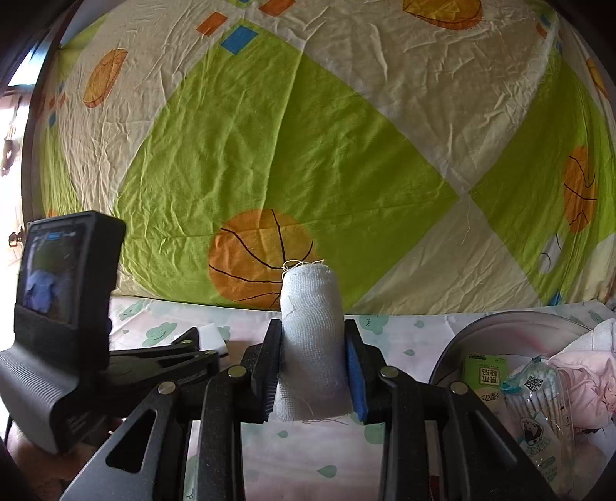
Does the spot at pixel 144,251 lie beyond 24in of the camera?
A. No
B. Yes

A. No

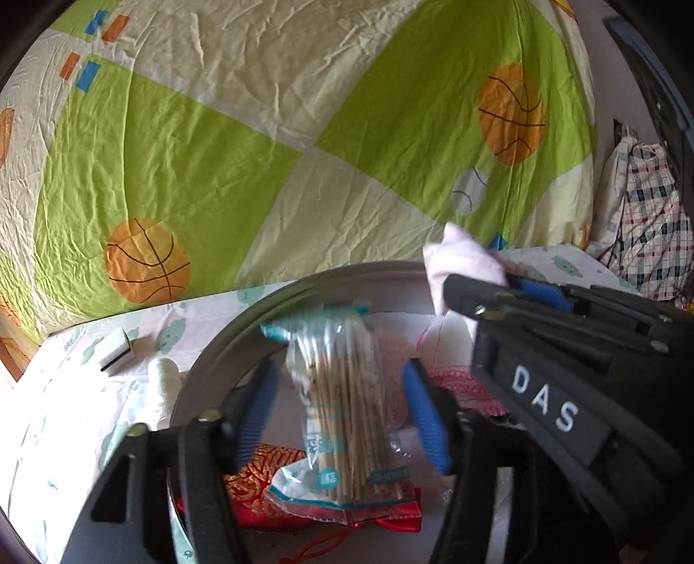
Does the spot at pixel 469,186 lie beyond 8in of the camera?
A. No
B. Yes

B. Yes

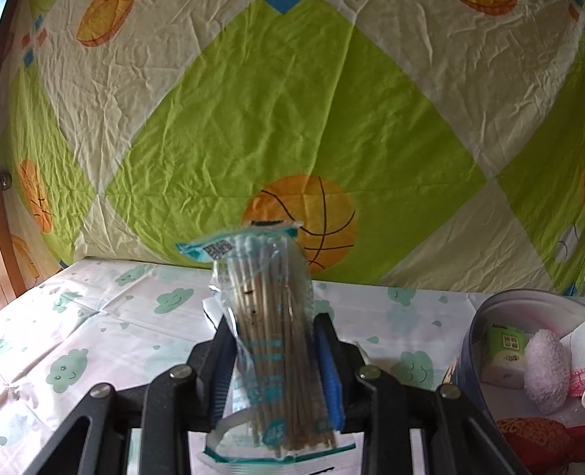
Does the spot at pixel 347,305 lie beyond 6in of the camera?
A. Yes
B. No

A. Yes

